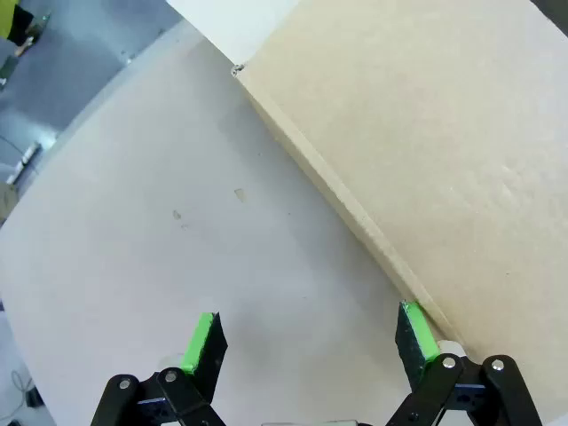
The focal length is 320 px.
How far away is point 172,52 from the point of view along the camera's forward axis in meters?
0.295

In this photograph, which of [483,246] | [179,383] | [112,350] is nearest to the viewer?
[179,383]

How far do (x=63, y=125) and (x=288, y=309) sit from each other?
1850 mm

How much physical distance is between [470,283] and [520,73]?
89 mm

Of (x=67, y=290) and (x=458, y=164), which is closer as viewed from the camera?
(x=458, y=164)

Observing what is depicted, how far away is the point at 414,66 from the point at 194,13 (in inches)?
6.46

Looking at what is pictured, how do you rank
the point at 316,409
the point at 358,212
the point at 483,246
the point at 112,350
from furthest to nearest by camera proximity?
the point at 112,350, the point at 316,409, the point at 358,212, the point at 483,246

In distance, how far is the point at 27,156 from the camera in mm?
1488

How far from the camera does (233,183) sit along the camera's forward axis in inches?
10.24

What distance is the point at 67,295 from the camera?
0.283m

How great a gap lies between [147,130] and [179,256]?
0.422 feet

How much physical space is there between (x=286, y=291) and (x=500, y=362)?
17.4 cm

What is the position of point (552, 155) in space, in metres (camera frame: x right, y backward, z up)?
(0.104, -0.091, 0.024)

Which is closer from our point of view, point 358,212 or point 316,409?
point 358,212

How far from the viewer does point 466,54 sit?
0.342ft

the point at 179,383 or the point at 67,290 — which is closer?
the point at 179,383

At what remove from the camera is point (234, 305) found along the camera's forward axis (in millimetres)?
247

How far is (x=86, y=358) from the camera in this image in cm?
26.9

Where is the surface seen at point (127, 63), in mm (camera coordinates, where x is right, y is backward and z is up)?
(-872, -1503, 860)

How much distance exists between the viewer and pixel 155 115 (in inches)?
11.27

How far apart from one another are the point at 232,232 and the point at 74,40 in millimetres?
1960

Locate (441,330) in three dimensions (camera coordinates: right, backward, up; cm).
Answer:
(7.0, -12.5, -5.0)

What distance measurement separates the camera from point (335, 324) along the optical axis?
230 millimetres
